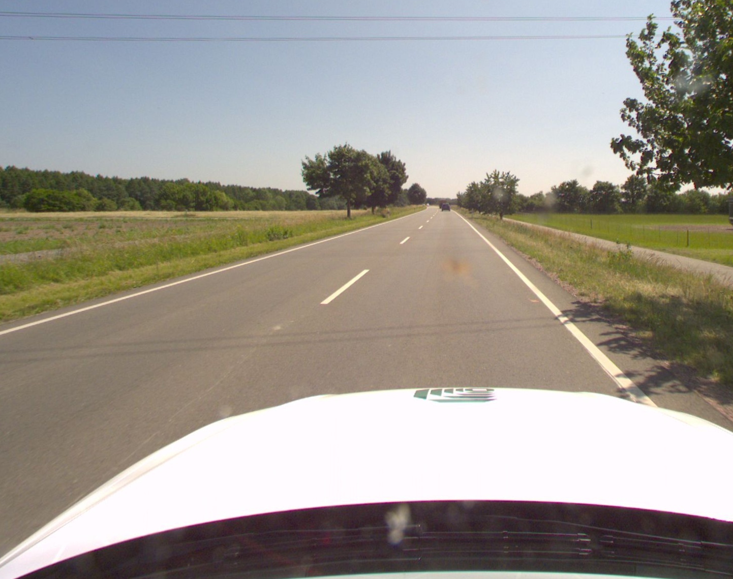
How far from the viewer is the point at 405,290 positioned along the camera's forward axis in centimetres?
908

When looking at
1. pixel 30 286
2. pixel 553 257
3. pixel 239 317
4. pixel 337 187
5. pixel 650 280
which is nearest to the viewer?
pixel 239 317

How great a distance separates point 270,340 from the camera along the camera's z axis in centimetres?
610

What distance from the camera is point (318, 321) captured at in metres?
6.93

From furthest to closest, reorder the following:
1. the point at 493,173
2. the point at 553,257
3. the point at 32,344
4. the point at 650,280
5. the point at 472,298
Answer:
1. the point at 493,173
2. the point at 553,257
3. the point at 650,280
4. the point at 472,298
5. the point at 32,344

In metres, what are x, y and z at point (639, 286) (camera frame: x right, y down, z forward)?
(4.94, 0.00, 8.38)

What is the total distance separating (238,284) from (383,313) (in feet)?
14.2

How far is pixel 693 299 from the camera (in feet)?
23.6

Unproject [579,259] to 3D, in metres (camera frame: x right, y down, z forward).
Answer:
(5.96, -0.77, 13.05)

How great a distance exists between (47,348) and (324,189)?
135 feet

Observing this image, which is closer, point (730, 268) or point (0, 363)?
point (0, 363)

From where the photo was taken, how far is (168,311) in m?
8.14

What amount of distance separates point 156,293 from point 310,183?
37.0 m

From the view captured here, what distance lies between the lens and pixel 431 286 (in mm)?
9212

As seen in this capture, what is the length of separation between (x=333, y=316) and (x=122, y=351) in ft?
7.97

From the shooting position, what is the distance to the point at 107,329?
706 centimetres

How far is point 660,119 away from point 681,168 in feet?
2.85

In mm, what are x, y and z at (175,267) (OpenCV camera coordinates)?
(-4753, -663, 13700)

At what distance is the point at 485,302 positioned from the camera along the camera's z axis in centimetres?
766

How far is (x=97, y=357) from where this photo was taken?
5801mm

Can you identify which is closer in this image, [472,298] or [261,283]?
[472,298]

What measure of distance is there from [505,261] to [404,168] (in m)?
63.4

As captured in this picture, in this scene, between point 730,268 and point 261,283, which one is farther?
point 730,268
